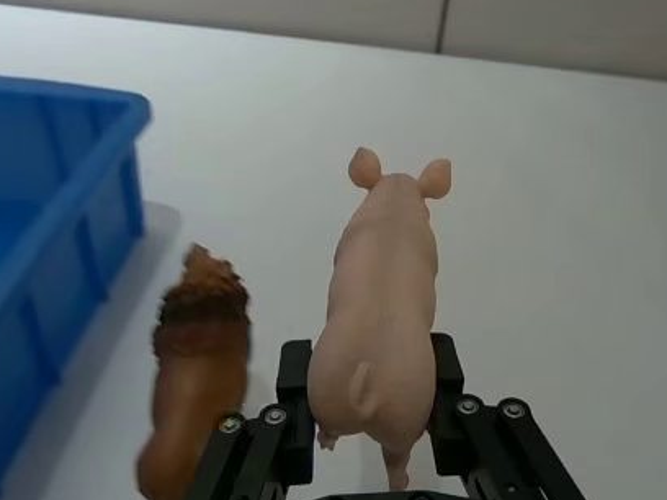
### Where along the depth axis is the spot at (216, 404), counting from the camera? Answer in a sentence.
The distance between the lens and the spot at (216, 404) is 211 mm.

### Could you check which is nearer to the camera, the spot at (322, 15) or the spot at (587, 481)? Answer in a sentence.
Between the spot at (322, 15) and the spot at (587, 481), the one more in the foreground is the spot at (587, 481).

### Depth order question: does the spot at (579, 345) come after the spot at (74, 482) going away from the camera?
Yep

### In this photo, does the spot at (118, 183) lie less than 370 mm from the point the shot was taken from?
Yep

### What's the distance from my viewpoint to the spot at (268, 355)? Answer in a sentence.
The spot at (268, 355) appears at a camera distance of 291 mm.

